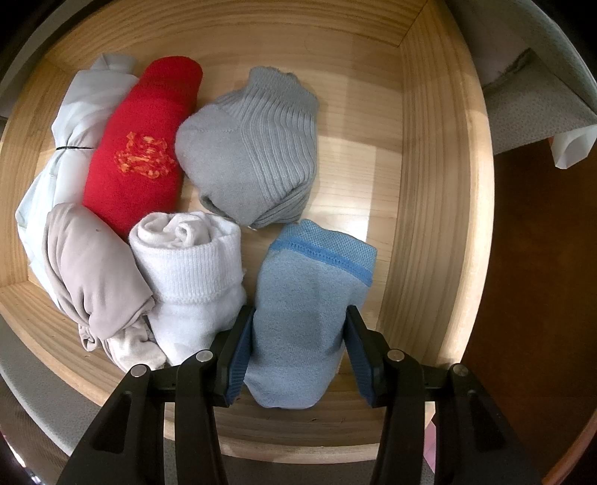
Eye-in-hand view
Prompt: Please determine whether the spot at x=389, y=285 is closer to the camera than the blue sock @ x=306, y=306. Return JSON.
Response: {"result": false}

Prompt: distance camera the spot at x=402, y=264
Measure in cm. Return JSON.
Response: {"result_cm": 11.7}

Prompt: is the spot at x=135, y=157 further away than 22 centimeters from cam
Return JSON.
Response: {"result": false}

Prompt: distance from the blue sock @ x=306, y=306 to the spot at x=389, y=285? Measure in cm. Return JSON.
Response: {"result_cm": 5.8}

Prompt: How far away does the spot at x=213, y=227 sit from the point where this was shot? Measure in cm. Return JSON.
Response: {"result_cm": 9.7}

Prompt: Tell me the distance from the viewpoint to the spot at x=279, y=294. Measure in cm. Return JSON.
Response: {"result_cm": 10.4}

